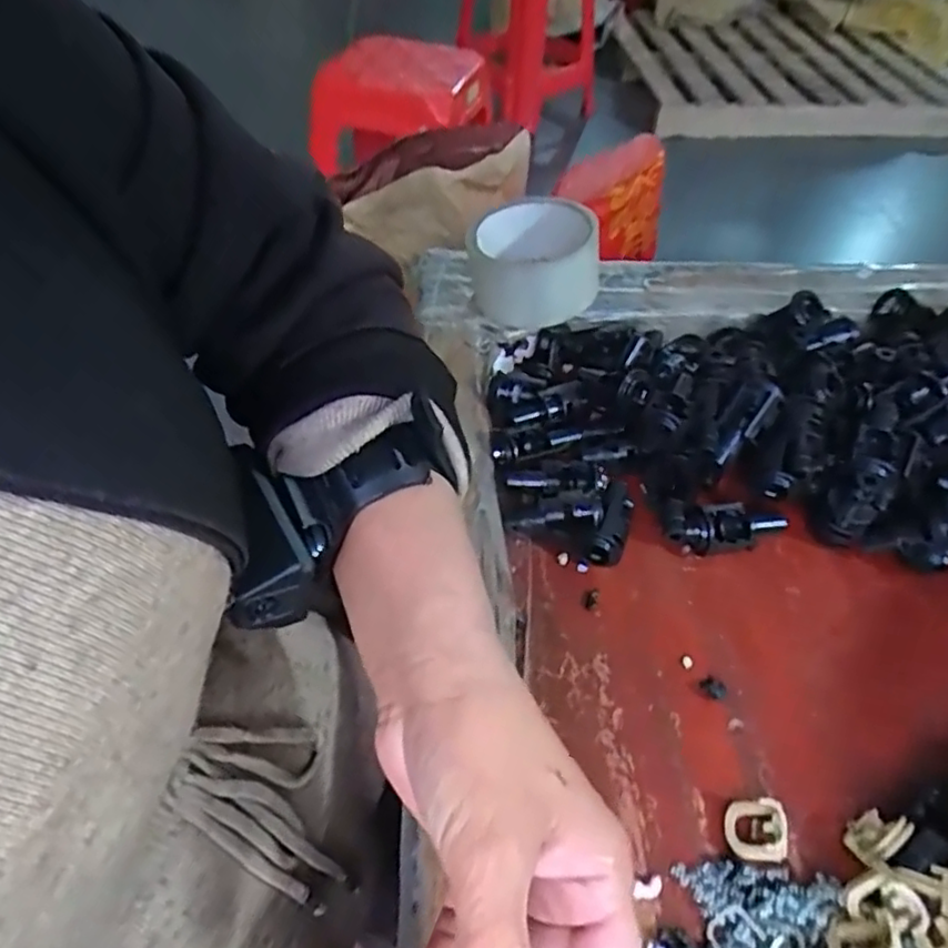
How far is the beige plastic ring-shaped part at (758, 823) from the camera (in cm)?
30.2
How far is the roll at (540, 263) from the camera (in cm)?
50.9
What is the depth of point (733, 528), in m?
0.391
